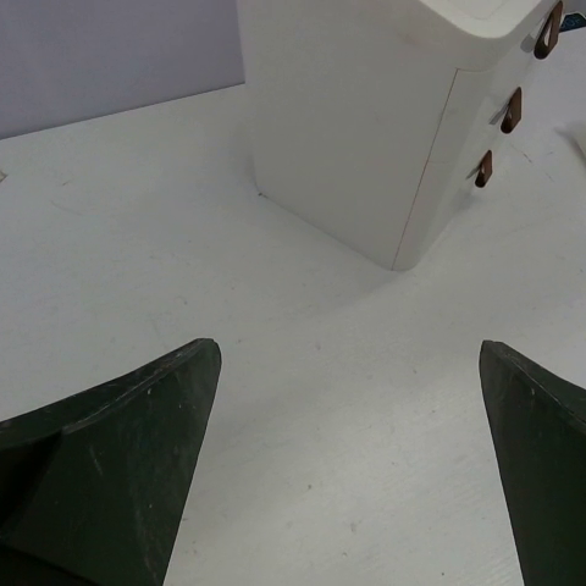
Measured from the fingertips, the white three-drawer box at [374, 134] is 9.4 inches away.
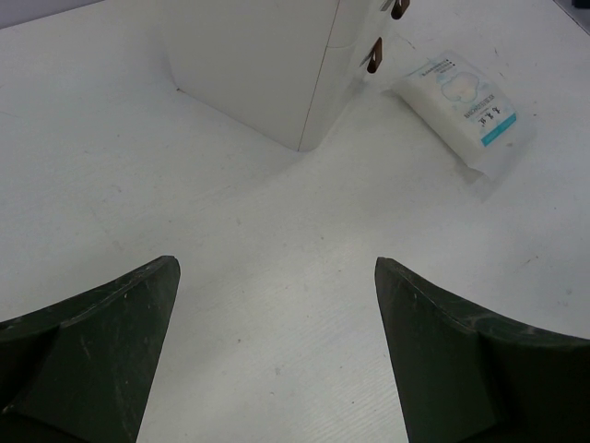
Measured from the fingertips, the sachet at [466, 102] is 15.0 inches away.
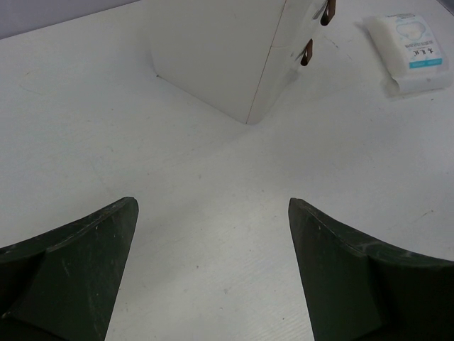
Measured from the fingertips, the box at [213, 50] is 9.2 inches away.
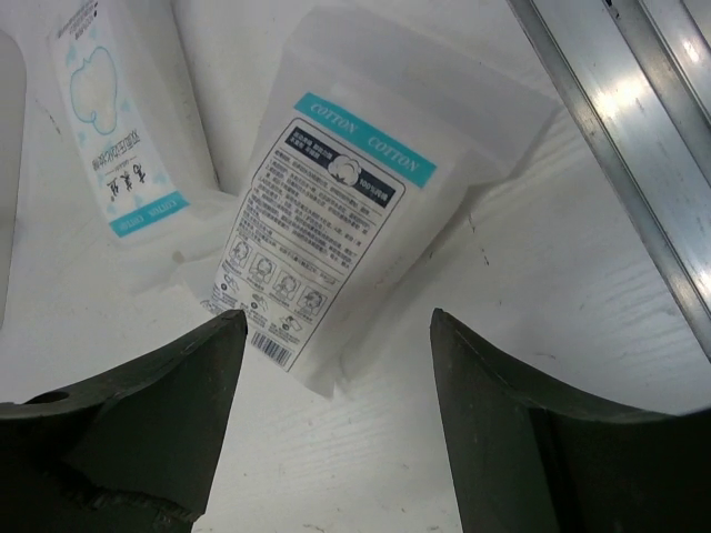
Measured from the fingertips, the metal rail at [622, 133] is 5.0 inches away.
